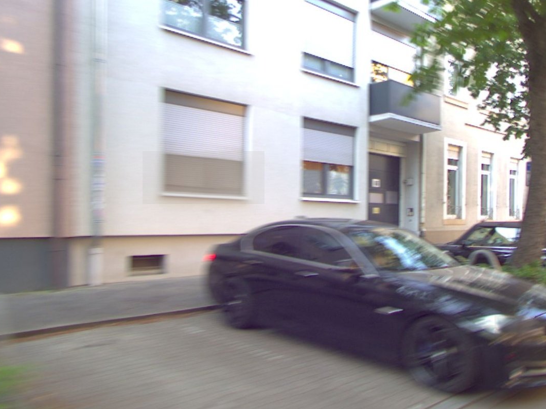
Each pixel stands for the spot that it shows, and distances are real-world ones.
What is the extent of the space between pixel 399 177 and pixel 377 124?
2.46m

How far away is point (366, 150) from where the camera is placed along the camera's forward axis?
45.1 ft

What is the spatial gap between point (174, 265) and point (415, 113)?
803 cm

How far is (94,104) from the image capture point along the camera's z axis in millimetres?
8853

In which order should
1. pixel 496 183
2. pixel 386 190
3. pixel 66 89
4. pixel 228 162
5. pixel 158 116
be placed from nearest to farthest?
pixel 66 89 → pixel 158 116 → pixel 228 162 → pixel 386 190 → pixel 496 183

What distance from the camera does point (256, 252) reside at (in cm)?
645

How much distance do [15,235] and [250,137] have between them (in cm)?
500

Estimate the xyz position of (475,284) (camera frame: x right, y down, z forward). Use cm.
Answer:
(180, 69, 443)

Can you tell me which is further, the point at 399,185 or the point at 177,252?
the point at 399,185

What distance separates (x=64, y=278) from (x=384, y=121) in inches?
367

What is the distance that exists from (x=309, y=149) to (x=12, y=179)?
6666mm

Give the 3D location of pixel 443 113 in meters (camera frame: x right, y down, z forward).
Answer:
(5.58, -2.87, 16.58)

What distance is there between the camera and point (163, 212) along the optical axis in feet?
32.0

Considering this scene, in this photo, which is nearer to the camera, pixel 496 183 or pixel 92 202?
pixel 92 202

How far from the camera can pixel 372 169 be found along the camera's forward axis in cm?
1514

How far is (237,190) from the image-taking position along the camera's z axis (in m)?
11.0

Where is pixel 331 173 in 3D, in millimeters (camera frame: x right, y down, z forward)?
(1514, -760, 13204)

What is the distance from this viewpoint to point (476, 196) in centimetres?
1807

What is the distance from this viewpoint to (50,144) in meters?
8.40

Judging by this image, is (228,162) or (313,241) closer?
(313,241)

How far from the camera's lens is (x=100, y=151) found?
8.86 m

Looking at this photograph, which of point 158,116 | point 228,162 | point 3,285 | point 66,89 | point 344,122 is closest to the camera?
point 3,285

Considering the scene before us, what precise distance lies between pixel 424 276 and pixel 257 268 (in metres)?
2.28
